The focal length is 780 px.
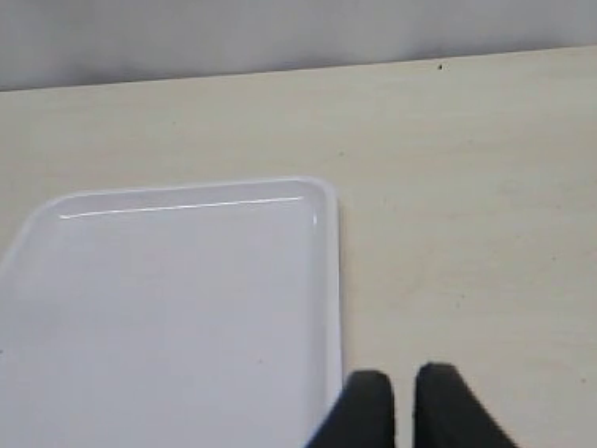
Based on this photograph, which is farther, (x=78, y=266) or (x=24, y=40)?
(x=24, y=40)

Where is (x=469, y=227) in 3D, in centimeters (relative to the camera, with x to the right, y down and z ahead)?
(10.8, 0.2, 48.8)

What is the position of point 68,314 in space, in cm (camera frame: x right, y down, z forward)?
(-12.8, 5.1, 45.5)

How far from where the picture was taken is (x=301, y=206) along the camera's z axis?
1.727 feet

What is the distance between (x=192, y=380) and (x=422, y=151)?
267 millimetres

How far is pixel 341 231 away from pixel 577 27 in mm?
368

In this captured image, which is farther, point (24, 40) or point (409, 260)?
point (24, 40)

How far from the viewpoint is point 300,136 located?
0.617 metres

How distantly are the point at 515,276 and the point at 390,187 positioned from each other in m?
0.128

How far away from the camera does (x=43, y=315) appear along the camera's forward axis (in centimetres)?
45.6

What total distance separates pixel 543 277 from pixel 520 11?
354 millimetres

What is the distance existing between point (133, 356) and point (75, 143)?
27.7cm

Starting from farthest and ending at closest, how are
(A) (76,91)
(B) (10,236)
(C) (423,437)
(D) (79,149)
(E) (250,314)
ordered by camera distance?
1. (A) (76,91)
2. (D) (79,149)
3. (B) (10,236)
4. (E) (250,314)
5. (C) (423,437)

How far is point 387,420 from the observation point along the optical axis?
96 mm

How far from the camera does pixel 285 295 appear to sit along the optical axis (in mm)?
448

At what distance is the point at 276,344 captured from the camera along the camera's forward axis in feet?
1.358

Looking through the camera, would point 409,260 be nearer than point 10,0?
Yes

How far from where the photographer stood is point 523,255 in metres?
0.456

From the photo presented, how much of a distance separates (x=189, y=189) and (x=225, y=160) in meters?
0.063

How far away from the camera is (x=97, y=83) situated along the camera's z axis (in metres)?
0.752

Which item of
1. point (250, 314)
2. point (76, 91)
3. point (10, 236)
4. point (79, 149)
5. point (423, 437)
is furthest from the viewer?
point (76, 91)

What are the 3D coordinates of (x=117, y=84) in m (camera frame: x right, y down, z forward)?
(-0.164, -0.128, 0.743)

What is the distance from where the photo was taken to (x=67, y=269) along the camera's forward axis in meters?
0.491
